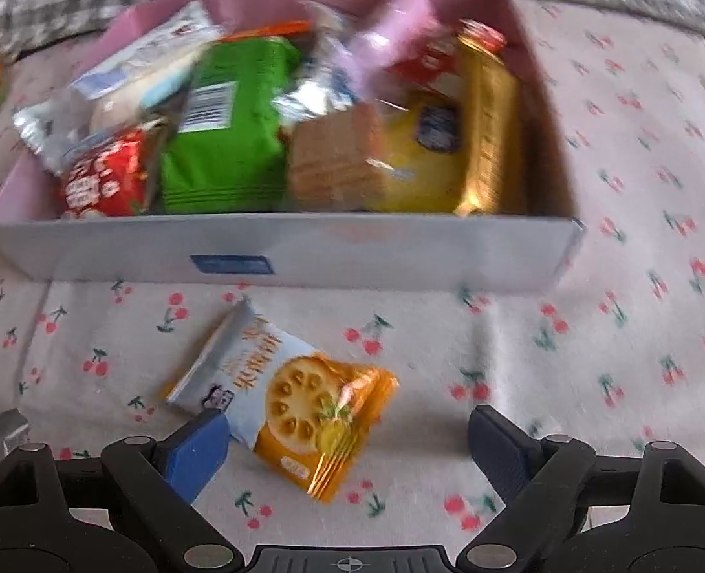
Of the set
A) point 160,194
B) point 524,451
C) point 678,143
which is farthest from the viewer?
point 678,143

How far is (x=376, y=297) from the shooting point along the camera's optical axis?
18.7cm

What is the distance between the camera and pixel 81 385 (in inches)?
7.06

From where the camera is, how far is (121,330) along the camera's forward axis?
0.627 feet

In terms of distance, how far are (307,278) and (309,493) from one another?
8.0 cm

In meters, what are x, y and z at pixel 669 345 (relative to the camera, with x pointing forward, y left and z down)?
(0.165, -0.129, 0.023)

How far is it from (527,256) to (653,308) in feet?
0.22

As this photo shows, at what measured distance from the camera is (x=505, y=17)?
232 mm

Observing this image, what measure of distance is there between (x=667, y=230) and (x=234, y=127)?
0.653 feet

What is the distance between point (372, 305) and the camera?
0.610 feet

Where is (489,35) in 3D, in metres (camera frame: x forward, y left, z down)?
(0.203, -0.065, -0.121)

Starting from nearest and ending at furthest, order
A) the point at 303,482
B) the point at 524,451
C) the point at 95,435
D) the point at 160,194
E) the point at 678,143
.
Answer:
1. the point at 524,451
2. the point at 303,482
3. the point at 95,435
4. the point at 160,194
5. the point at 678,143

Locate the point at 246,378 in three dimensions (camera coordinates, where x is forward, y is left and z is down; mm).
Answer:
(162, 37, 32)

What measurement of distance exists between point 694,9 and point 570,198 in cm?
27.3

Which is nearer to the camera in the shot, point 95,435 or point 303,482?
point 303,482

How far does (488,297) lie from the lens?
0.18m

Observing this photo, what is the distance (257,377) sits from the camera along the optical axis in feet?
0.53

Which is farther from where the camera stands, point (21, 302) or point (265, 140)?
point (21, 302)

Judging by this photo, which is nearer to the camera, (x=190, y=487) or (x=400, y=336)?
(x=190, y=487)

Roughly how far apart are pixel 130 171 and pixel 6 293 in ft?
0.37

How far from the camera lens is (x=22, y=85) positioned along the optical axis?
1.079 feet

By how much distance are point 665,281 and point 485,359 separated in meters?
0.09

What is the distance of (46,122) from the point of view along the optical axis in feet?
0.65
